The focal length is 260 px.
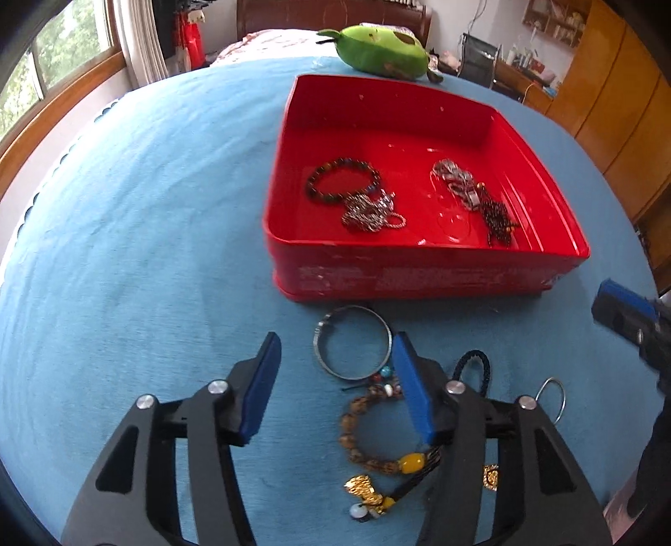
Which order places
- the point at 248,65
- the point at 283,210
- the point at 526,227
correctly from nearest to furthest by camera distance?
1. the point at 283,210
2. the point at 526,227
3. the point at 248,65

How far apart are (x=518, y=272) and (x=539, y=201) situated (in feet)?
0.402

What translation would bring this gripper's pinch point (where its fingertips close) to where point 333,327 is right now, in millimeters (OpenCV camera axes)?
(-2, -2, 34)

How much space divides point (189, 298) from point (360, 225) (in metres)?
0.141

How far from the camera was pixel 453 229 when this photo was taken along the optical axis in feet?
0.696

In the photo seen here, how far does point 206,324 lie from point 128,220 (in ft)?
0.504

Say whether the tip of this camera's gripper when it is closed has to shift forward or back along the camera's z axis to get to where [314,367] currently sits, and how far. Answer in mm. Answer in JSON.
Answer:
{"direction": "forward", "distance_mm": 21}

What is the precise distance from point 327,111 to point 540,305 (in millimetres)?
305

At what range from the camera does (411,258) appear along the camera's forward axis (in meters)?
0.126

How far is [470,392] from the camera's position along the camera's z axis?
0.230ft

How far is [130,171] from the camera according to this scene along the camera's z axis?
0.224 meters

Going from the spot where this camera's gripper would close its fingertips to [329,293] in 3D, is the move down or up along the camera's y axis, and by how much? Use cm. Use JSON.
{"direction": "up", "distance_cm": 2.4}

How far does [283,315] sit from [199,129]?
0.911 feet

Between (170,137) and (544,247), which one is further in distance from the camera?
(170,137)

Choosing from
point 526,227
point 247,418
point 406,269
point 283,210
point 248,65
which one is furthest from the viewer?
point 248,65

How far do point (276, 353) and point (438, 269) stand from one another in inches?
3.79

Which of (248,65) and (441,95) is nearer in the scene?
(441,95)

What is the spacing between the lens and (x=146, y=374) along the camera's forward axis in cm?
13.4

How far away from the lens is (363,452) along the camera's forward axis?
4.99 inches

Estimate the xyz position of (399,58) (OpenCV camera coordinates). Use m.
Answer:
(0.112, -0.393, 0.331)

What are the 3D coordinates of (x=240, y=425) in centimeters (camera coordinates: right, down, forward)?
(-2.8, 4.3, 6.2)

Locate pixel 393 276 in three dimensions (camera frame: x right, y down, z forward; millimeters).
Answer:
(31, 0, 141)

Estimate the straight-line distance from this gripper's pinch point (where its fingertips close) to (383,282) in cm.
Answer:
4.5

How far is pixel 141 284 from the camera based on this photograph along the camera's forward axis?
163mm

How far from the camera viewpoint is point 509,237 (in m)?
0.206

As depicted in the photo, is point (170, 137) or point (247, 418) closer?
point (247, 418)

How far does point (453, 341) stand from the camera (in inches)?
6.55
